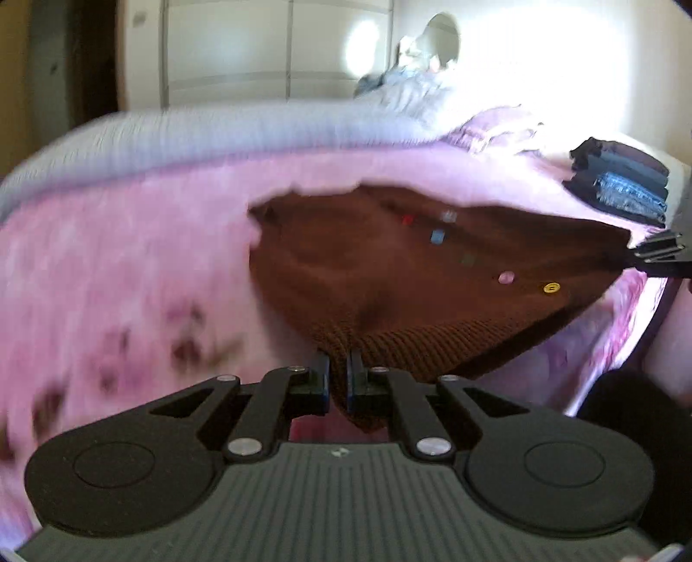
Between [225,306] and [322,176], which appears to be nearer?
[225,306]

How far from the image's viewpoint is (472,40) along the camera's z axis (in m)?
1.390

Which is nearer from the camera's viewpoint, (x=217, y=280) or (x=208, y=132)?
(x=217, y=280)

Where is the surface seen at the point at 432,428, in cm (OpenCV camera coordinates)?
(2.1, 3.5, 6.5)

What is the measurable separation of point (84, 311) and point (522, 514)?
383 millimetres

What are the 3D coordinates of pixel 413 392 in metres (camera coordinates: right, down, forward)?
(0.021, 0.033, 0.085)

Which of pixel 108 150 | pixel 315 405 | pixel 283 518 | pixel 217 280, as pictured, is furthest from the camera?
pixel 108 150

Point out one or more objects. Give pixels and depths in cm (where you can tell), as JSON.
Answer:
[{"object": "lilac garment", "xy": [493, 130], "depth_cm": 99.1}, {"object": "brown knitted cardigan", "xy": [389, 277]}, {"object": "pink fleece blanket", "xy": [107, 260], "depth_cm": 36.1}]

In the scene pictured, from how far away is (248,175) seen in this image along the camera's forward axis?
676 mm

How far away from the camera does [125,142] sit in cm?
62.5

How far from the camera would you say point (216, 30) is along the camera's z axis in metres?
1.365

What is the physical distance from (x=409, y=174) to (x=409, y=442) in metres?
0.749

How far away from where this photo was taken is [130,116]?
743 millimetres

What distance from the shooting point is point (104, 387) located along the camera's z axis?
0.193m

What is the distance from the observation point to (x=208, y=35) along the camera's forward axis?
4.492 ft

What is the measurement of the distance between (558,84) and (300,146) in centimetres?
133.8

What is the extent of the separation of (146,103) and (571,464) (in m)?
2.079

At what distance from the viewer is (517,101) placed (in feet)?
3.539
